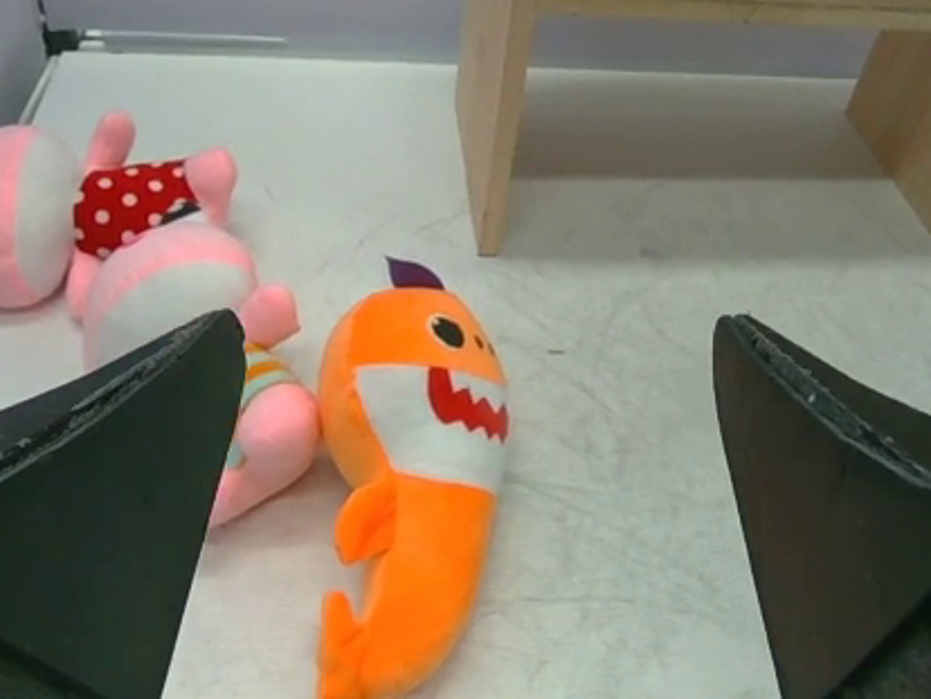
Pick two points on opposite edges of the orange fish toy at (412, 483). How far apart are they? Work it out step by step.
Actual span ≈ 21.6 cm
Edges: (412, 264), (412, 688)
Apparent span = 688 - 264 = 424 px
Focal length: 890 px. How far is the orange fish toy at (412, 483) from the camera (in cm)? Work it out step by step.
Distance = focal length × actual span / apparent span = 890 × 21.6 / 424 = 45.3 cm
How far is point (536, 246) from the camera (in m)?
0.670
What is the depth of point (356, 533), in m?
0.400
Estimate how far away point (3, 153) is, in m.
0.541
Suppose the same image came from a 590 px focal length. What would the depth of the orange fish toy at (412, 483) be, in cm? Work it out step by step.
Distance = focal length × actual span / apparent span = 590 × 21.6 / 424 = 30.1 cm
